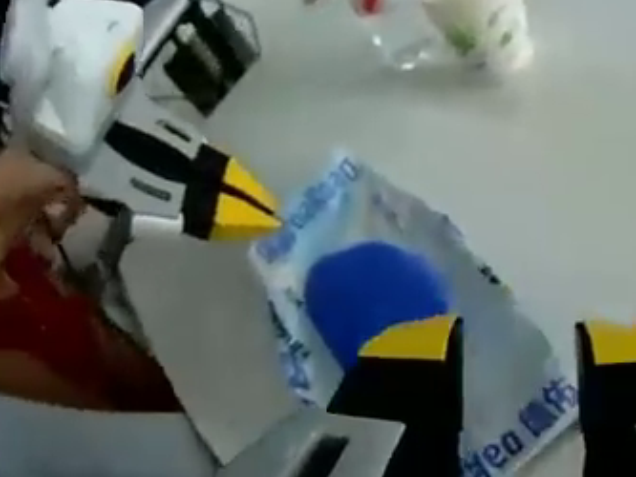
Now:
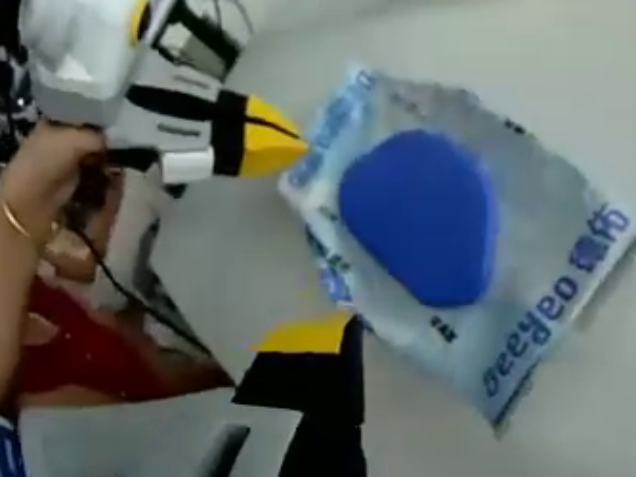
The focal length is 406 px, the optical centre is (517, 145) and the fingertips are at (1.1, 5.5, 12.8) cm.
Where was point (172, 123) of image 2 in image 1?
[146, 179]
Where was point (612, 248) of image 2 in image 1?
[560, 420]
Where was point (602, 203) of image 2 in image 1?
[561, 375]
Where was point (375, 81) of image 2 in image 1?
[359, 173]
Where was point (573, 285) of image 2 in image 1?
[519, 443]
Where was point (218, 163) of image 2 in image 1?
[188, 226]
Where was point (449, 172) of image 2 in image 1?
[419, 298]
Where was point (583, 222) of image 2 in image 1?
[539, 388]
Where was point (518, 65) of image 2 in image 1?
[499, 193]
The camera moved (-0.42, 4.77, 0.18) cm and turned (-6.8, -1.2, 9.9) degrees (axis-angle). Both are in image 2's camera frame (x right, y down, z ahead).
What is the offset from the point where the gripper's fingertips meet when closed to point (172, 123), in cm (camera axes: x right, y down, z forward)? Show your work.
In image 1: (146, 179)
Lens distortion: too large to triangulate
Depth by eye ~ 15.6 cm
Right of the camera ~ -18.1 cm
Down from the camera ~ -1.2 cm
Offset = (right, down, depth) - fingertips = (-18.1, -1.2, 15.6) - (1.1, 5.5, 12.8) = (-19.2, -6.7, 2.8) cm
Between the fingers? no
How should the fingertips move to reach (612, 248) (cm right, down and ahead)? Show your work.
In image 1: (560, 420)
Lens distortion: too large to triangulate
Depth by eye ~ 14.3 cm
Right of the camera ~ 3.5 cm
Down from the camera ~ 3.8 cm
Offset = (right, down, depth) - fingertips = (3.5, 3.8, 14.3) - (1.1, 5.5, 12.8) = (2.4, -1.7, 1.5) cm
Between the fingers? no
